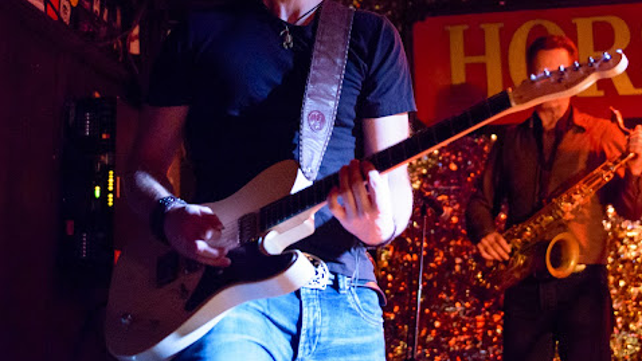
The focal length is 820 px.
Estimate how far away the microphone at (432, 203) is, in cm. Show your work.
Edge pixels: (415, 193), (444, 216)
True span parallel to the image plane ≈ 19.8 cm
Apparent span = √((444 - 415)² + (216 - 193)²) = 37 px
Distance from the camera = focal length · true span / apparent span = 820 · 19.8 / 37 = 438.8 cm
